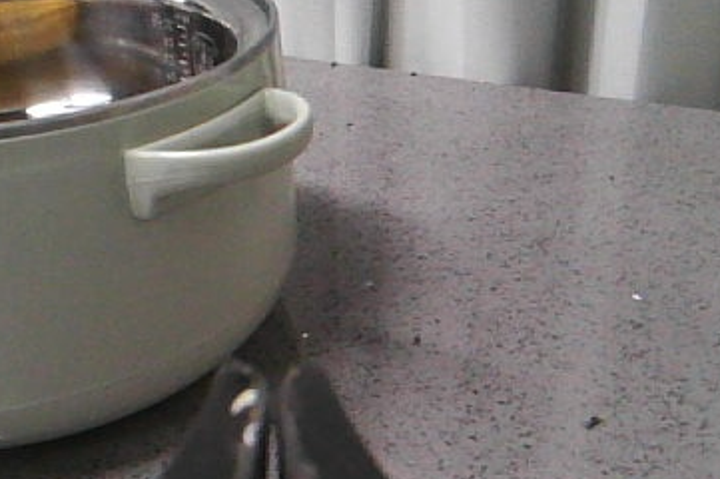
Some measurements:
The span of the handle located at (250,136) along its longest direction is 0.066 m.
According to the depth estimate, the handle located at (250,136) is 0.341 m from the camera.
